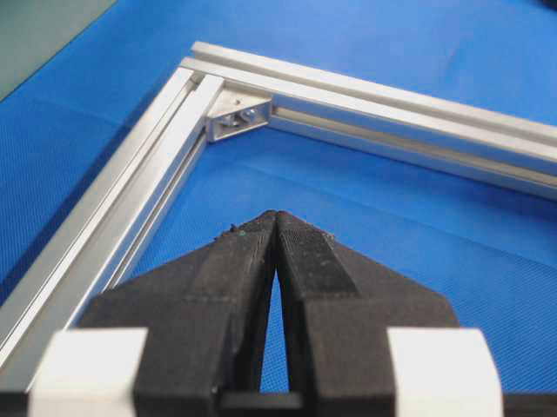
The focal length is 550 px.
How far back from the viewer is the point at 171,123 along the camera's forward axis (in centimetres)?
29.5

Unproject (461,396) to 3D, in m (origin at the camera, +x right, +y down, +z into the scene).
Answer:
(0.021, 0.021, 0.060)

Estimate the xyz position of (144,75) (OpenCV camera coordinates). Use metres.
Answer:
(-0.081, -0.084, 0.360)

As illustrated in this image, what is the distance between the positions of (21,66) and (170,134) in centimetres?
12.9

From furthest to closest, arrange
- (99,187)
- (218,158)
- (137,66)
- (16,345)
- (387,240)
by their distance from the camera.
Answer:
(137,66), (218,158), (387,240), (99,187), (16,345)

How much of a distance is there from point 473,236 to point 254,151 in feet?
0.42

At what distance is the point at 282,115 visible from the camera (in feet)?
1.08

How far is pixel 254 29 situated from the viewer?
0.41 metres

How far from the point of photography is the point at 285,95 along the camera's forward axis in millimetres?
312

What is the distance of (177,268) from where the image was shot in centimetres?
9.2

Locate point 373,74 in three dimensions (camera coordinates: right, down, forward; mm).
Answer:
(72, -89, 378)

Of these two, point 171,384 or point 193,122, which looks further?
point 193,122

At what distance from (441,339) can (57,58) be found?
1.173 feet

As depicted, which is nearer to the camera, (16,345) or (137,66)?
(16,345)

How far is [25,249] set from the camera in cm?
26.4

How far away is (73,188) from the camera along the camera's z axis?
11.47 inches

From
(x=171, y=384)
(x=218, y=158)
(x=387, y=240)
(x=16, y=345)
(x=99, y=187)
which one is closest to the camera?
(x=171, y=384)

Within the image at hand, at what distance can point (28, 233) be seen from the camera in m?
0.27

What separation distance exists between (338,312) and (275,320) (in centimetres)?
17.8

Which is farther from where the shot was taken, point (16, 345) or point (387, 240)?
point (387, 240)

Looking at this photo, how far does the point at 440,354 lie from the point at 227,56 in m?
0.29

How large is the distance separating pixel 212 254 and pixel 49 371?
0.137 ft

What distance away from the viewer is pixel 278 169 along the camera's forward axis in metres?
0.31
